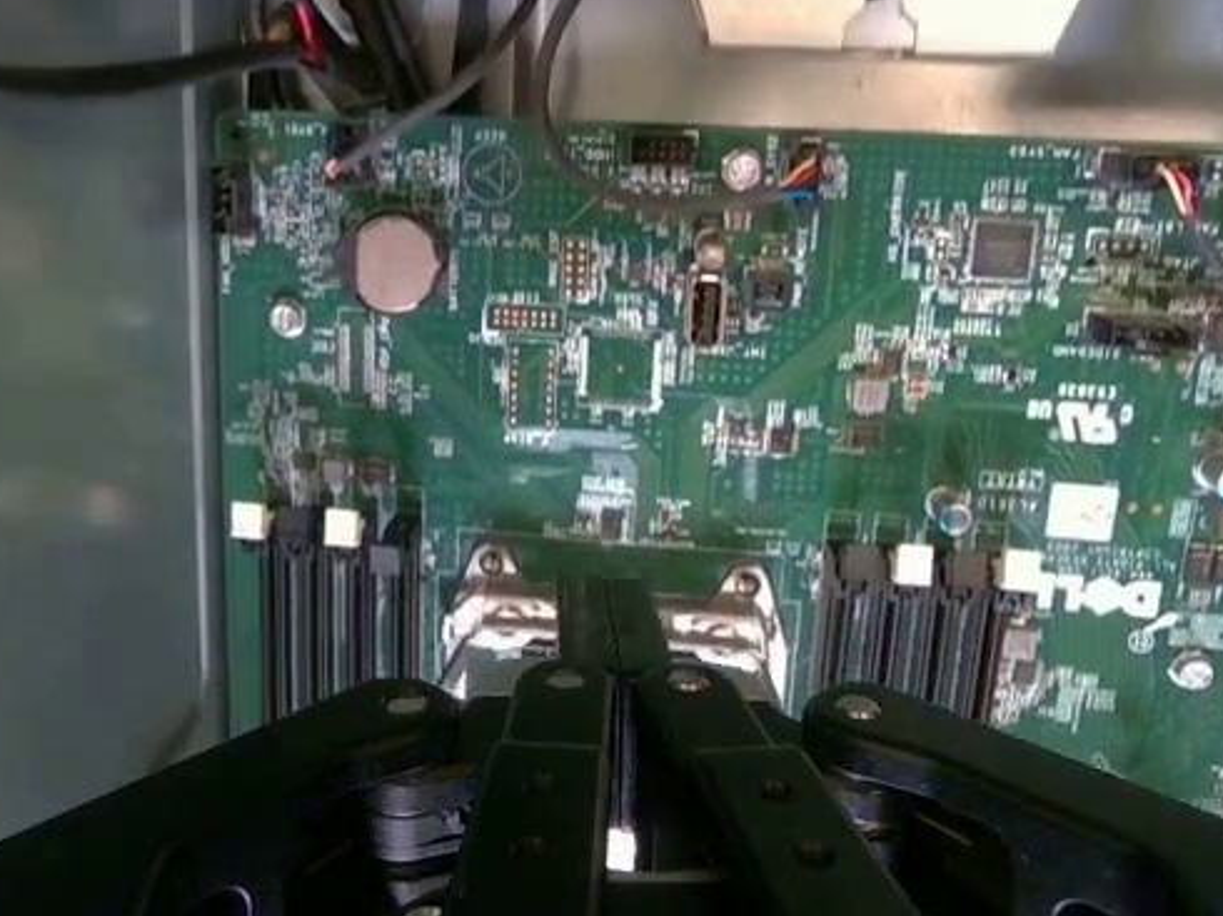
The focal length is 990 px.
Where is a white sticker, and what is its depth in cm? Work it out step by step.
Position in the image: (1084, 507)
Opposite edges: (1050, 509), (1114, 514)
Apparent size = √((1114 − 1050)² + (514 − 509)²) = 64 px
Real size ≈ 1.3 cm
Distance = focal length × real size / apparent size = 990 × 1.3 / 64 = 20.1 cm
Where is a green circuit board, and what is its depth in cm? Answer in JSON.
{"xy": [962, 363], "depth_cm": 19.7}
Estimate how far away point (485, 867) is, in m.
0.07
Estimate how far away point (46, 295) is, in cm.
15.7
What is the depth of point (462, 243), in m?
0.21
